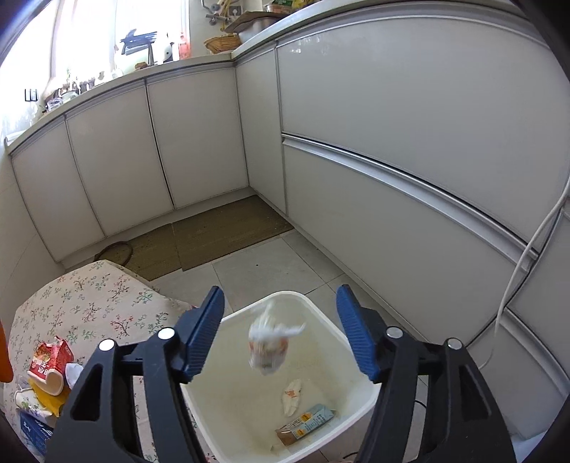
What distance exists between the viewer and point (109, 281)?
0.38 m

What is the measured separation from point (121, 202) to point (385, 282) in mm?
1086

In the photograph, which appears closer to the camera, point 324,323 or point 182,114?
point 324,323

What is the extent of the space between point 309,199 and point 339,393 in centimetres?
53.4

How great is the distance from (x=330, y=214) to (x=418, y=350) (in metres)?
0.55

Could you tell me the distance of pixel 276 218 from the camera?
3.317 ft

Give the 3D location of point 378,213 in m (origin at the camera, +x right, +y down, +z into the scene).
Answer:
(0.208, -0.048, 0.436)

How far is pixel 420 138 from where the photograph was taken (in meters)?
0.28

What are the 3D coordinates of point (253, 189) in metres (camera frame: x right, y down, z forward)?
(-0.150, -0.251, 1.172)

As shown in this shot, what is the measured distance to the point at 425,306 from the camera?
1.244ft

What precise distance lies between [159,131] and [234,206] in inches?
21.49

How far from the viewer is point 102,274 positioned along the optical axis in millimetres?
389

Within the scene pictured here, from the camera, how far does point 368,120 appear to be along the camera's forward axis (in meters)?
0.36

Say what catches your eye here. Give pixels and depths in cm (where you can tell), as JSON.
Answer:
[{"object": "small carton", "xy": [306, 424], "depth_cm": 30.9}, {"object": "white bin", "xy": [324, 362], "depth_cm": 34.4}, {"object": "crumpled plastic wrapper", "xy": [267, 343]}, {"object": "brown mat", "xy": [213, 234], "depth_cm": 94.5}, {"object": "white scrap", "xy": [292, 394], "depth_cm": 39.0}]

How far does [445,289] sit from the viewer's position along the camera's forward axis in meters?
0.32

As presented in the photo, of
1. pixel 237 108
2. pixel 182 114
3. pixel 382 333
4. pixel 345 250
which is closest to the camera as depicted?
pixel 382 333

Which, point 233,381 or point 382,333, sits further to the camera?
point 233,381

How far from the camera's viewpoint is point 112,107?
0.59m
